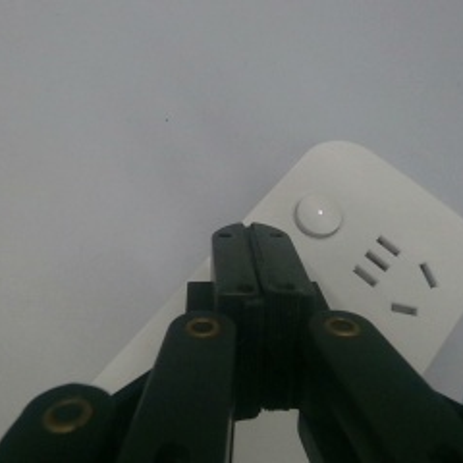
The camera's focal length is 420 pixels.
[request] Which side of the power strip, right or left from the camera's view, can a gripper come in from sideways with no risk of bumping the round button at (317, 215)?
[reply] right
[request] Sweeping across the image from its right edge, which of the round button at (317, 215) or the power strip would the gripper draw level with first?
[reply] the power strip
